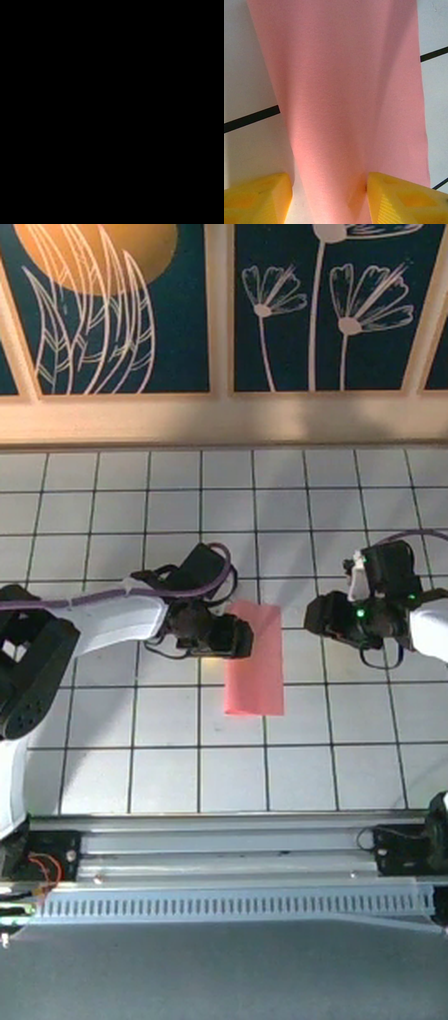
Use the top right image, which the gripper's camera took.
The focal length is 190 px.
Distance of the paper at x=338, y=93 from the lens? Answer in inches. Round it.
4 inches
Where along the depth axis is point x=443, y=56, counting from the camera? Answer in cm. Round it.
12 centimeters
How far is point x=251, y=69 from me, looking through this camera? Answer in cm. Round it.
7 centimeters
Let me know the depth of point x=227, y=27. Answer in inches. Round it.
3 inches
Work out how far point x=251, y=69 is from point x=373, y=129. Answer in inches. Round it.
3 inches
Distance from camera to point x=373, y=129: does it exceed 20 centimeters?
No
